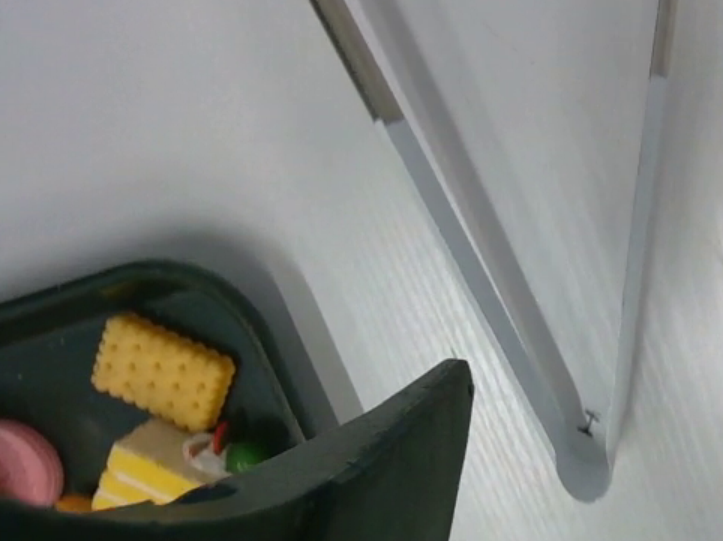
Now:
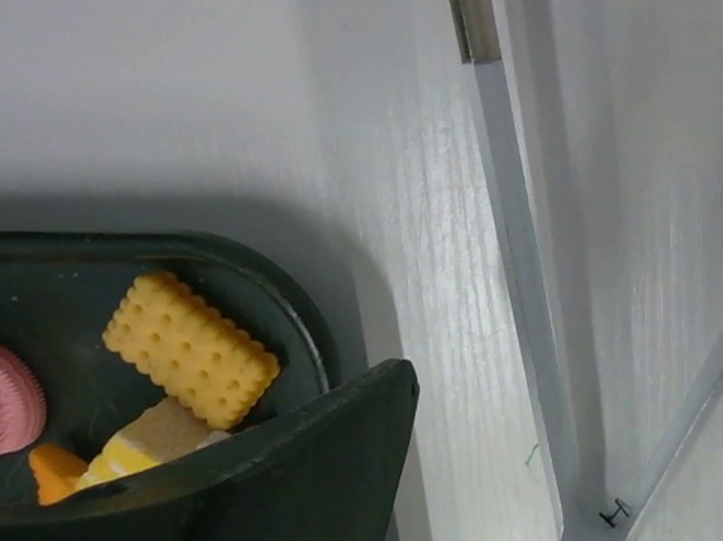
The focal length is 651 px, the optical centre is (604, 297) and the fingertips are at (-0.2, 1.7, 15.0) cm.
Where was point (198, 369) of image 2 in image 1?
[170, 382]
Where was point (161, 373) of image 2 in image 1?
[143, 397]
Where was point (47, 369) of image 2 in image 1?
[58, 436]
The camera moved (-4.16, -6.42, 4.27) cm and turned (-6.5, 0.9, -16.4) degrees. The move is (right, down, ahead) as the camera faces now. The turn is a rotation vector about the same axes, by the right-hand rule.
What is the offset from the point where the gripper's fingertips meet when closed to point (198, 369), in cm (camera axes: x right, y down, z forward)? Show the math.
Same point in image 1: (170, 382)
Lens distortion: small
Corrected for the turn = (170, 382) rotated by (6.5, -0.9, 16.4) degrees = (158, 180)
Parallax in y = 180 - 369 = -189 px
Pixels from centre = 180 - 297 = -117 px
Depth = (focal length * move down - pixels from centre * move ahead) / parallax = (651 * (-6.42) - (-117) * 4.27) / (-189) = (-4179.42 - (-499.59)) / (-189) = -3679.83 / (-189) = 19.5 cm
Right of the camera = (x - centre x) * depth / focal length = (198 - 604) * 19.5 / 651 = -12.2 cm
Down from the camera = (y - centre y) * depth / focal length = (369 - 297) * 19.5 / 651 = 2.2 cm
From the fingertips = (right, down, depth) - fingertips = (-12.2, 2.2, 19.5) - (-0.2, 1.7, 15.0) = (-12.0, 0.5, 4.5) cm
Would closing now pinch that exact spot? no
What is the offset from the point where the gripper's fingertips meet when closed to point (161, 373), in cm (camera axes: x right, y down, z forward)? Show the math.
Same point in image 1: (143, 397)
Lens distortion: small
Corrected for the turn = (143, 397) rotated by (6.5, -0.9, 16.4) degrees = (128, 187)
Parallax in y = 187 - 373 = -186 px
Pixels from centre = 187 - 297 = -110 px
Depth = (focal length * move down - pixels from centre * move ahead) / parallax = (651 * (-6.42) - (-110) * 4.27) / (-186) = (-4179.42 - (-469.7)) / (-186) = -3709.72 / (-186) = 19.9 cm
Right of the camera: about -13.7 cm
Down from the camera: about 2.4 cm
From the fingertips = (right, down, depth) - fingertips = (-13.7, 2.4, 19.9) - (-0.2, 1.7, 15.0) = (-13.5, 0.7, 4.9) cm
Would closing now pinch that exact spot? no
